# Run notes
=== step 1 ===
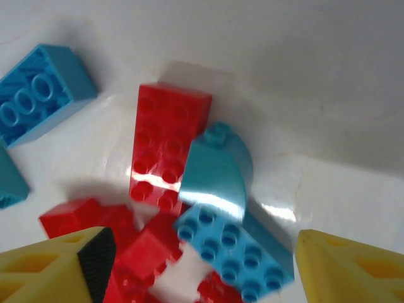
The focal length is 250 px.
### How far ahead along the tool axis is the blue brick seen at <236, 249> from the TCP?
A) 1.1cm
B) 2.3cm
B)

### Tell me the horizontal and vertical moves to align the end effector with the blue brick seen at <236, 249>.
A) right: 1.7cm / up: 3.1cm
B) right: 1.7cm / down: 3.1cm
B)

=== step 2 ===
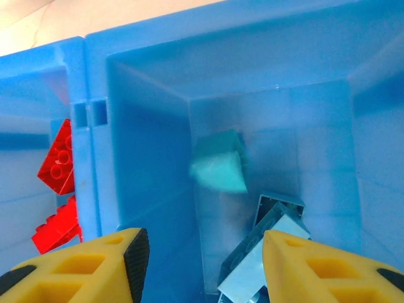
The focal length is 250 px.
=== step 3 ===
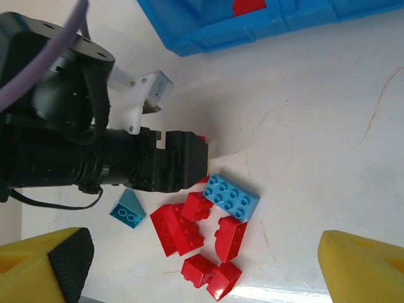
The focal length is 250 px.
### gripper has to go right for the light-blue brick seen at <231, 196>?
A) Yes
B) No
A)

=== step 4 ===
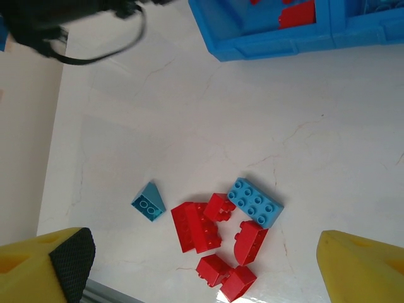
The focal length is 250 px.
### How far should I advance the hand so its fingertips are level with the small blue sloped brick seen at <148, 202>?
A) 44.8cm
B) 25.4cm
B)

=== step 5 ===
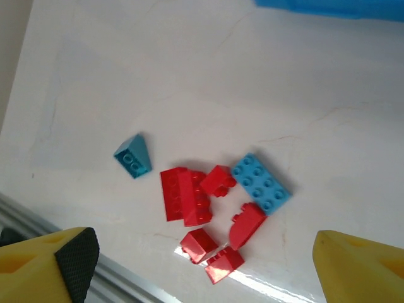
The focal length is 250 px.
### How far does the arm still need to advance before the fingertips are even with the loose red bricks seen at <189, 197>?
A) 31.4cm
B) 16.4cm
B)

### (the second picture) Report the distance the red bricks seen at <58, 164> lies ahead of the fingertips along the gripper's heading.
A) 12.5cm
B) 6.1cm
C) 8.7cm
A)

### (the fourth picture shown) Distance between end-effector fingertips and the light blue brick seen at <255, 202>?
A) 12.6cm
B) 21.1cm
B)

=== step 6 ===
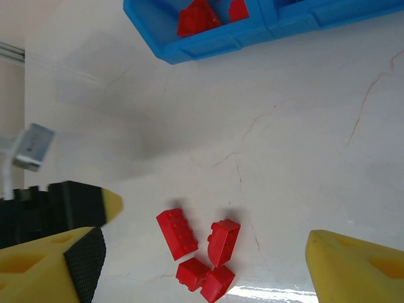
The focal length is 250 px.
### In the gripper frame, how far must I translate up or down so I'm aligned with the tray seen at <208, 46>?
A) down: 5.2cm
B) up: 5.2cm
B)

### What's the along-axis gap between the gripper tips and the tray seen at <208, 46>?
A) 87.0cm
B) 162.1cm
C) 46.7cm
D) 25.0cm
D)

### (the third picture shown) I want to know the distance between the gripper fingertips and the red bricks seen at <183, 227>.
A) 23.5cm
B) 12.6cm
A)

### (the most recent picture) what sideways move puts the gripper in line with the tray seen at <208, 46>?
right: 0.5cm

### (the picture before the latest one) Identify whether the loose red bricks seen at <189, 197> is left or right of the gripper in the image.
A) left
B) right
A)

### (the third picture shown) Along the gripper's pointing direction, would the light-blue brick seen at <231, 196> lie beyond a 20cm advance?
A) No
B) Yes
A)

